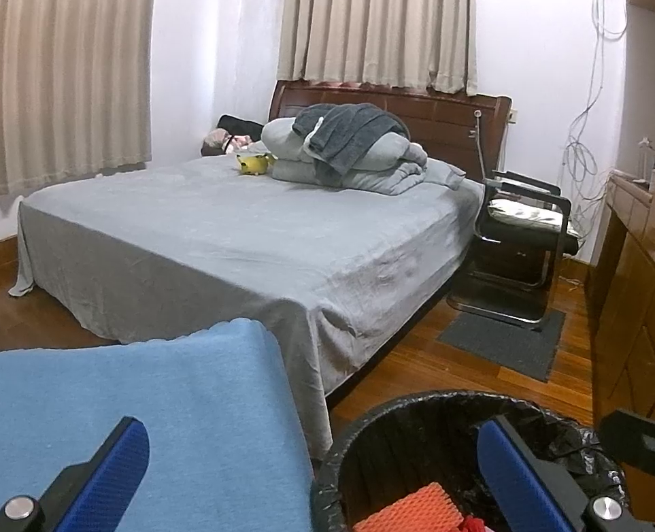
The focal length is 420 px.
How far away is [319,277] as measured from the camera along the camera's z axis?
0.974 m

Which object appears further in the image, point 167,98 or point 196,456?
point 167,98

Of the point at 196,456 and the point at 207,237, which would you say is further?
the point at 207,237

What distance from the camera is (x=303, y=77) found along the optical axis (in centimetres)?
303.4

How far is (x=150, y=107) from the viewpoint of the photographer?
8.740 ft

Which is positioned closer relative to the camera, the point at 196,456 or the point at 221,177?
the point at 196,456

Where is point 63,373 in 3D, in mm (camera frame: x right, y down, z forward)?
(-364, 139, 478)

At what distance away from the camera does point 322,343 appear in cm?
95.8

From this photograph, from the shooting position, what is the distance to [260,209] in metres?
1.496

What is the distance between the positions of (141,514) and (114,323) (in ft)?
3.961

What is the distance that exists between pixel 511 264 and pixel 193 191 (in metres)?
1.722

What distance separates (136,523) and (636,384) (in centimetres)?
120.0

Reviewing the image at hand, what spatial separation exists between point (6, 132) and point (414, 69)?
255.9cm

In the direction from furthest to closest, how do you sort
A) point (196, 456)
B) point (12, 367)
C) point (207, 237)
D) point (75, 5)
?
point (75, 5)
point (207, 237)
point (12, 367)
point (196, 456)

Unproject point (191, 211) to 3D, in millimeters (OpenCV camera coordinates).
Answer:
(-480, -199, 1424)

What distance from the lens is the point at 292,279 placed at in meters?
0.949

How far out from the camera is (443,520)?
405mm

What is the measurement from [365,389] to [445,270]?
748 millimetres

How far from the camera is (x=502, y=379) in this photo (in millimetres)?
1415

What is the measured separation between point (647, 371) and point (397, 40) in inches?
99.03

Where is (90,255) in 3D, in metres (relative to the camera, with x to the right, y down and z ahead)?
(-0.846, -0.056, 1.331)

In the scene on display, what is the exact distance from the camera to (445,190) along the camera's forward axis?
2137 millimetres

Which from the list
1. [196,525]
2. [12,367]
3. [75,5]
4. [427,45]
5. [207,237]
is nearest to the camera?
[196,525]
